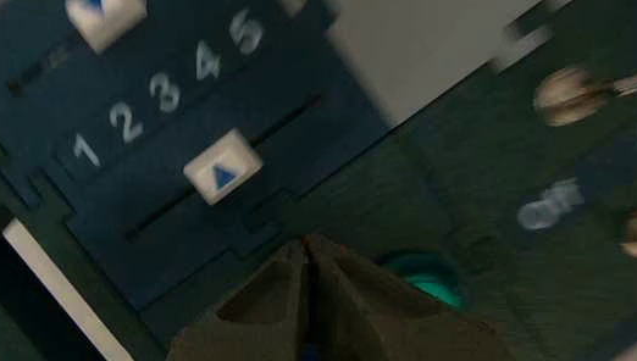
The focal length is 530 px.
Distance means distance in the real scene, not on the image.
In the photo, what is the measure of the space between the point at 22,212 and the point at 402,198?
4.57 inches

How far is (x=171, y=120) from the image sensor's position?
15.4cm

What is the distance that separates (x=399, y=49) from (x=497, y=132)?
4.0 cm

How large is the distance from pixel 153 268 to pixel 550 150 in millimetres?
129

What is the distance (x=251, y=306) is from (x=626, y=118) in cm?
13.9

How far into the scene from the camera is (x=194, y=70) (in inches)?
6.02

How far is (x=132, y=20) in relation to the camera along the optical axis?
0.144 metres

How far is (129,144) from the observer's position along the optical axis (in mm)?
154

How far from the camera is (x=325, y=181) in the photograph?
16.3 cm

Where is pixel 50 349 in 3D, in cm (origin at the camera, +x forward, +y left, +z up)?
(16.5, 8.7, -5.5)

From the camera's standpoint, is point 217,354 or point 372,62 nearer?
point 217,354

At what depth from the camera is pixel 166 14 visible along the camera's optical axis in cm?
15.0

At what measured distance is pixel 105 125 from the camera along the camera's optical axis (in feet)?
0.498

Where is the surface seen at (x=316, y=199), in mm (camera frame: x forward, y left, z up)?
(163, 1, -6)

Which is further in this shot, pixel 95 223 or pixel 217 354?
pixel 95 223

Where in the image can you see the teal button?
[422, 278]

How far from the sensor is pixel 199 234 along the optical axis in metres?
0.160

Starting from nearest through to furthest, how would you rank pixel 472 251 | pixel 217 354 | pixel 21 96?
pixel 217 354, pixel 21 96, pixel 472 251
